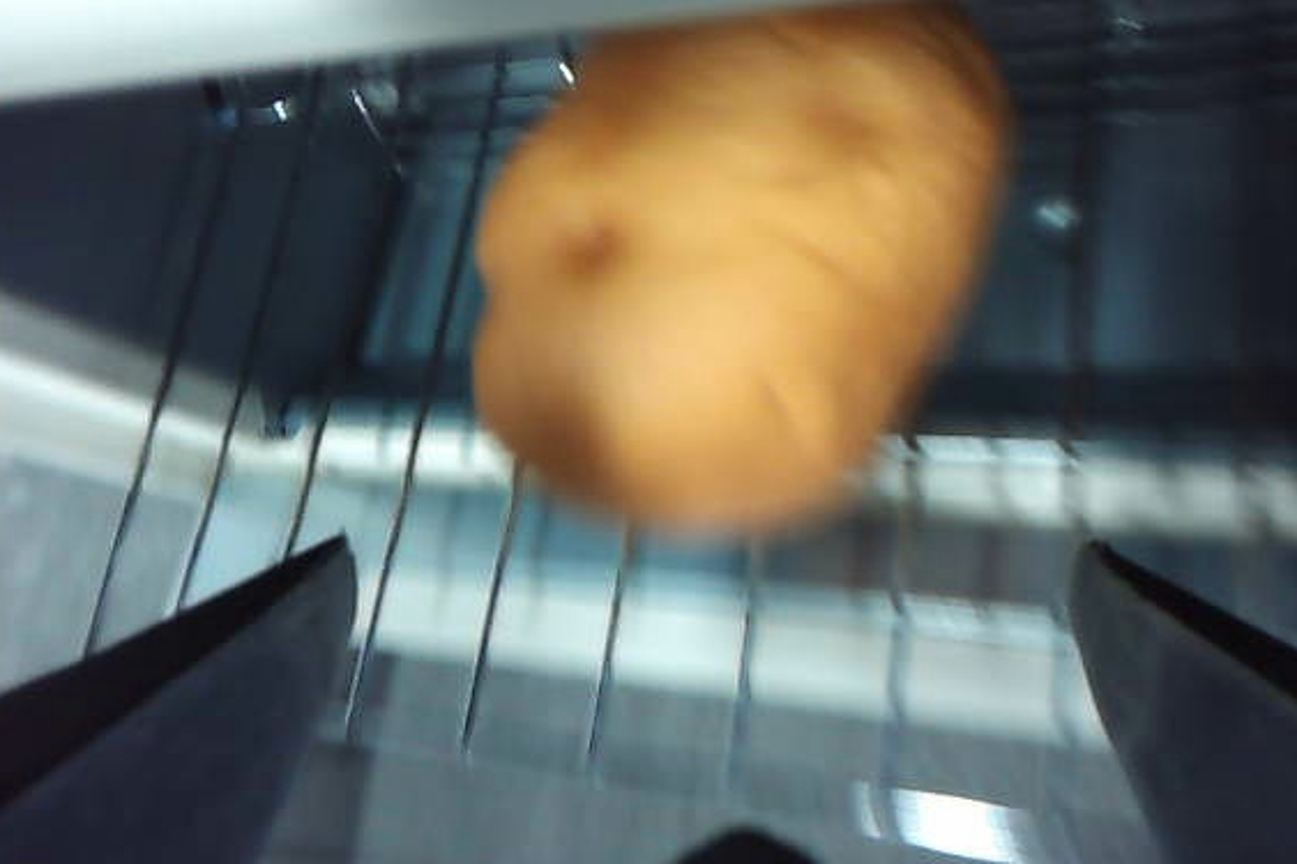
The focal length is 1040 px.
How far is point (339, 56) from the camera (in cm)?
6.1
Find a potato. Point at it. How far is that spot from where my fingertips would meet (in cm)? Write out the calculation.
Where the fingertips would meet: pixel (731, 563), depth ≈ 13.4 cm
Potato: pixel (731, 240), depth ≈ 12.0 cm
Forward = object depth − fingertip depth = 12.0 − 13.4 = -1.4 cm
Right of the fingertips ≈ 0.0 cm
Down from the fingertips ≈ -4.0 cm
Distance = √(forward² + right² + down²) = √((-1.4)² + 0.0² + (-4.0)²) = 4.2 cm
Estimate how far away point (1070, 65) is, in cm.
22.3
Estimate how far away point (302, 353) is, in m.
0.24
